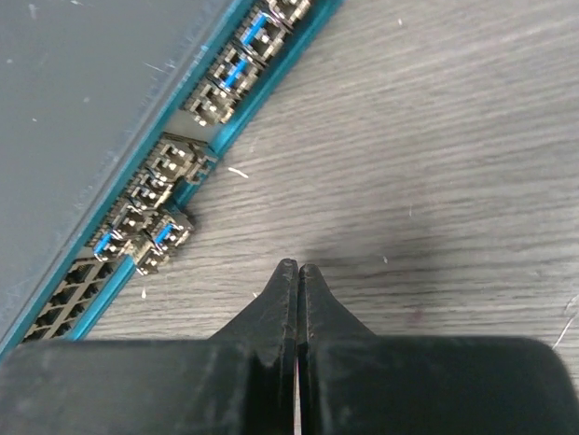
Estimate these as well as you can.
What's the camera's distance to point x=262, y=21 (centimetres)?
12.8 centimetres
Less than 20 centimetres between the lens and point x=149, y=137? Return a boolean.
True
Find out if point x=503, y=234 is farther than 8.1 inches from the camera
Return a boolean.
False
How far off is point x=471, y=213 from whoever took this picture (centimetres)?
13.2 centimetres
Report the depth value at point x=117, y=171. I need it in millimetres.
142 millimetres
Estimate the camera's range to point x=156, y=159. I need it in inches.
5.7 inches
